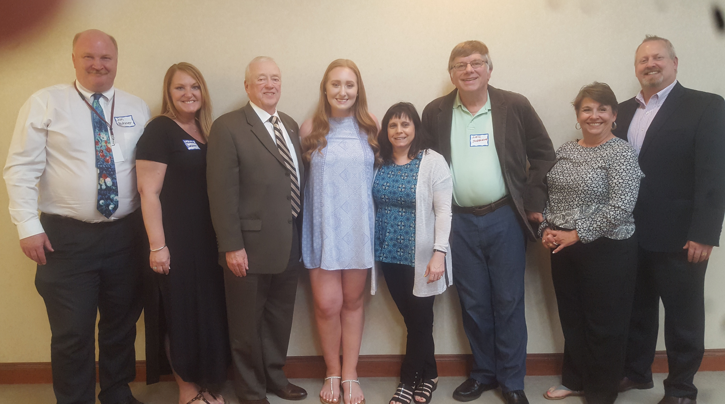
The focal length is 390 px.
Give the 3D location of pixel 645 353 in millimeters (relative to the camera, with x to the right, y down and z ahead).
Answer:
(1694, 911, 2334)

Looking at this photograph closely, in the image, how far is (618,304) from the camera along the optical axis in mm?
2051

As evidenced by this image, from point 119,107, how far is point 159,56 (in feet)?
1.74

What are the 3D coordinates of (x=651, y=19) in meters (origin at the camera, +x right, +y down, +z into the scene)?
(1.79, -1.13, 2.42)

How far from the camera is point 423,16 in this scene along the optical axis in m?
2.42

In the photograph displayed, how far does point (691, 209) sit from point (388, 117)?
1666 millimetres

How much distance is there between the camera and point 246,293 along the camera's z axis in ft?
6.75

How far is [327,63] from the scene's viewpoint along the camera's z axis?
2.45 m

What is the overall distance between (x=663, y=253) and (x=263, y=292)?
85.3 inches

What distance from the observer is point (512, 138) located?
2178 millimetres

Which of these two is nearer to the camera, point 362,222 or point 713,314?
point 362,222

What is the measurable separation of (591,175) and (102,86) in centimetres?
256

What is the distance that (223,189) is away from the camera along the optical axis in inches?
75.3

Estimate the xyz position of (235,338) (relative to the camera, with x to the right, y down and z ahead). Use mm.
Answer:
(-687, 740, 2104)

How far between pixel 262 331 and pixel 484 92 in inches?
73.4

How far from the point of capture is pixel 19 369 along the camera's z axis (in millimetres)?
2582

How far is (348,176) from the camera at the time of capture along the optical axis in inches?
82.3

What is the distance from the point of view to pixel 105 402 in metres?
2.23

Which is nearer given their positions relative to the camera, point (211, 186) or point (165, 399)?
point (211, 186)

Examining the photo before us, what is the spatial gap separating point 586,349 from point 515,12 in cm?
205
